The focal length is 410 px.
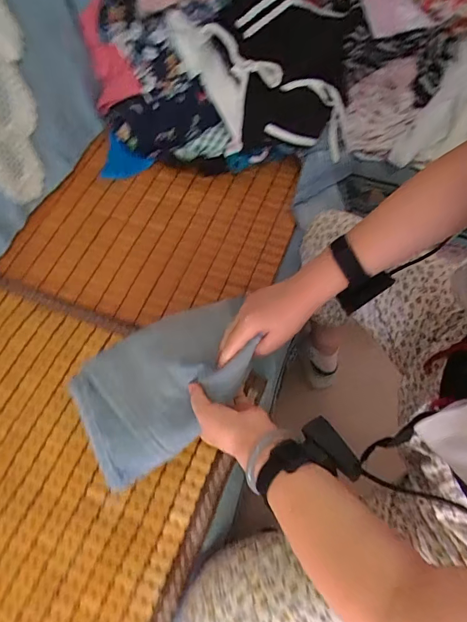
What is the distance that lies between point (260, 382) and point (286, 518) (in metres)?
0.304

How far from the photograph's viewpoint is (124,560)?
1.690 feet

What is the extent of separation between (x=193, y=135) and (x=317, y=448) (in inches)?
27.55

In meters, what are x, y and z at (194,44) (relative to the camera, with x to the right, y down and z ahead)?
(-0.081, -0.549, 0.843)

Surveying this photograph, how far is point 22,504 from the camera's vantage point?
0.556 m

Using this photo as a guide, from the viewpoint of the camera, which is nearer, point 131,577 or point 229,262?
point 131,577

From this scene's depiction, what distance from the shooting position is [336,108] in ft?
2.749

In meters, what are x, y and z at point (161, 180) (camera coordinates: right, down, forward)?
(-0.152, -0.276, 0.869)

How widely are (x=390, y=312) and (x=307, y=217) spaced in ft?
0.958

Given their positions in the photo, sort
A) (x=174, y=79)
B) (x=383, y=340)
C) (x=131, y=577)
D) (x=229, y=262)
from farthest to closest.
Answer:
(x=174, y=79), (x=229, y=262), (x=383, y=340), (x=131, y=577)

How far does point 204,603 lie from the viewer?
433 mm

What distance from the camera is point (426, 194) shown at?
408mm

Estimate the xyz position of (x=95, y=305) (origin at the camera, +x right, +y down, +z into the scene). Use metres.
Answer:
(-0.240, -0.010, 0.715)

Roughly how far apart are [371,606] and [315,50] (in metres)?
0.966

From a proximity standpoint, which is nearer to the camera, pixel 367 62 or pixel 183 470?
pixel 183 470

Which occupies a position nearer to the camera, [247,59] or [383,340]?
[383,340]

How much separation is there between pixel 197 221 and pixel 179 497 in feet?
1.644

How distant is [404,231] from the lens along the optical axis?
43.2cm

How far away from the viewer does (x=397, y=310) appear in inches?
23.17

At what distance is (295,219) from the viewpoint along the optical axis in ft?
2.606

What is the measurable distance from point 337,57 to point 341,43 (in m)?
0.030

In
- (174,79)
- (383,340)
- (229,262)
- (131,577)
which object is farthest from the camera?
(174,79)

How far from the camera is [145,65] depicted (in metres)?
0.867
